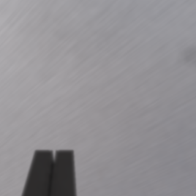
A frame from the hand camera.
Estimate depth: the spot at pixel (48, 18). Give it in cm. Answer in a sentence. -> I'd estimate 14.1 centimeters.
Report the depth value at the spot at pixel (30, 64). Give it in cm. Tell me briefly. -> About 15.8 centimeters from the camera.
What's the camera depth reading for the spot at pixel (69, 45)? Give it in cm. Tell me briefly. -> Depth: 15.2 centimeters.
